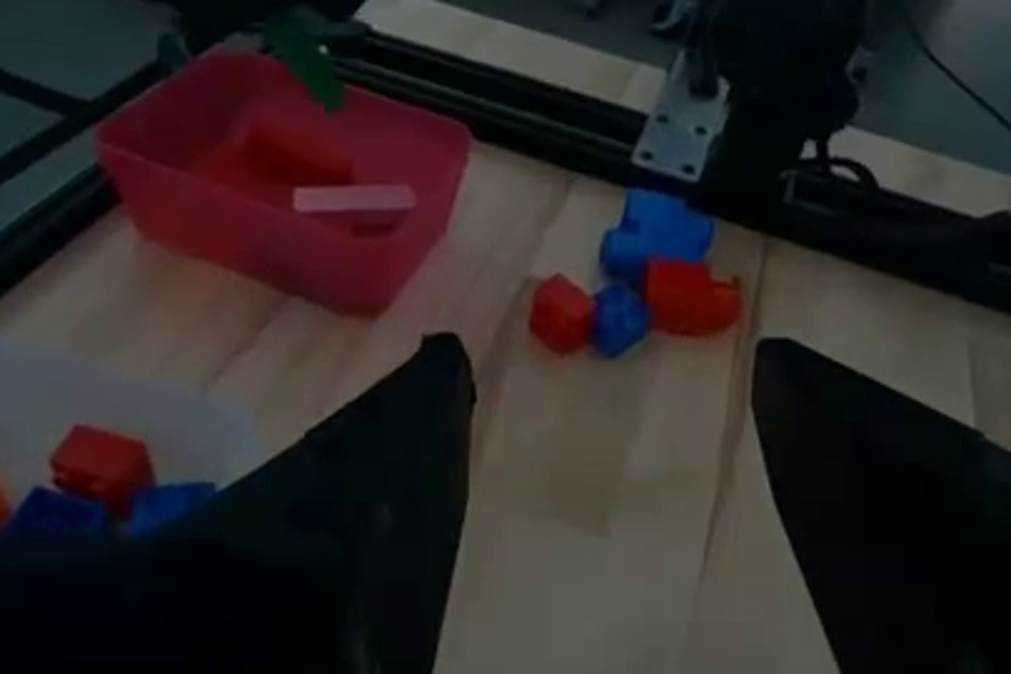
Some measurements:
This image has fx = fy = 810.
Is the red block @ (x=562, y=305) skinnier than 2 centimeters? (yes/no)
No.
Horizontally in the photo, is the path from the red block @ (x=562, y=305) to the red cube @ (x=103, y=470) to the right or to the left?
Left.
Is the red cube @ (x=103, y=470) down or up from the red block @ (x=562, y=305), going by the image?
Down.
